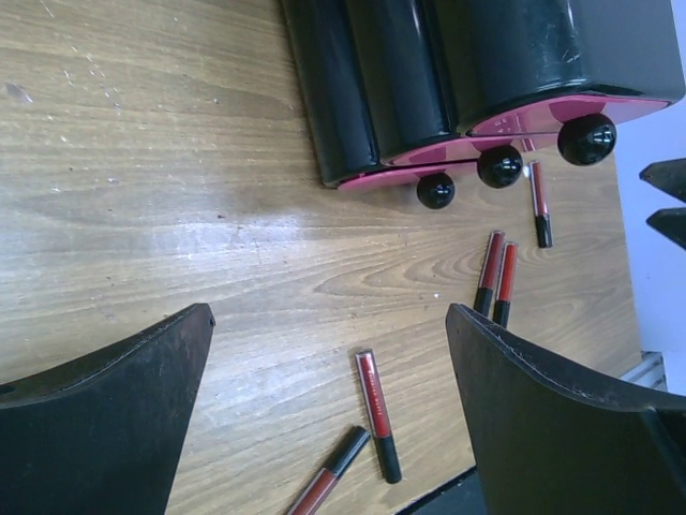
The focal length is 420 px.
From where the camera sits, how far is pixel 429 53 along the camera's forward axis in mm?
221

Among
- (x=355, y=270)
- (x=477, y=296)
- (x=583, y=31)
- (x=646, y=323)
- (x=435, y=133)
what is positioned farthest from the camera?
(x=646, y=323)

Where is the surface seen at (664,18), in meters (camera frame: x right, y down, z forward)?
(0.188, -0.144, 0.247)

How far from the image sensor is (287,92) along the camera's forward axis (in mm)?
304

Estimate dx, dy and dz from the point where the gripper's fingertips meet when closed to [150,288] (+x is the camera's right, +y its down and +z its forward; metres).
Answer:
(-0.105, -0.004, 0.089)

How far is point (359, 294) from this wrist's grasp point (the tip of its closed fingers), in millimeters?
179

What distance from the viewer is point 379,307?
13.32 inches

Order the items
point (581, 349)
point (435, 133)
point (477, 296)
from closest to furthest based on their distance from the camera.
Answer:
point (435, 133), point (477, 296), point (581, 349)

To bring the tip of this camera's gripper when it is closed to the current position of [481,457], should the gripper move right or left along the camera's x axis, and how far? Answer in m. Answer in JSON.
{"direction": "right", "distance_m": 0.044}

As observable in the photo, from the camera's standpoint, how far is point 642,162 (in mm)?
644

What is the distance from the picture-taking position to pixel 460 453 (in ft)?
1.246

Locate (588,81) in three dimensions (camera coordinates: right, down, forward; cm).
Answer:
(10.6, -7.9, 18.1)

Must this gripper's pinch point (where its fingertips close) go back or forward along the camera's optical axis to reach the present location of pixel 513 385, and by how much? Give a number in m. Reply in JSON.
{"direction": "back", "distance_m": 0.057}

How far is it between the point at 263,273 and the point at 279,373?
2.68 inches

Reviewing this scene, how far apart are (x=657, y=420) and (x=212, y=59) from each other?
0.296 m

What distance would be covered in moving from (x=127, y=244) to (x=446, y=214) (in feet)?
0.901

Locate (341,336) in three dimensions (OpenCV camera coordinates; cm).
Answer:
(-0.3, 5.5, 31.3)

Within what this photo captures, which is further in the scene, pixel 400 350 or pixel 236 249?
pixel 400 350

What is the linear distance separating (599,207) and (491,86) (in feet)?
1.691

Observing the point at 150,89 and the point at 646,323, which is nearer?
the point at 150,89

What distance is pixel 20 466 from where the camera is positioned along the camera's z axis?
6.4 centimetres

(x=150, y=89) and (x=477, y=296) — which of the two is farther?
(x=477, y=296)

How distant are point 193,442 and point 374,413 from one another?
13.2 cm

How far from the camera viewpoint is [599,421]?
0.199ft

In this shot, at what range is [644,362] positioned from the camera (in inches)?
25.54

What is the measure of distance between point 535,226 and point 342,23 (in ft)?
1.113

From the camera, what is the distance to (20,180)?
0.207 meters
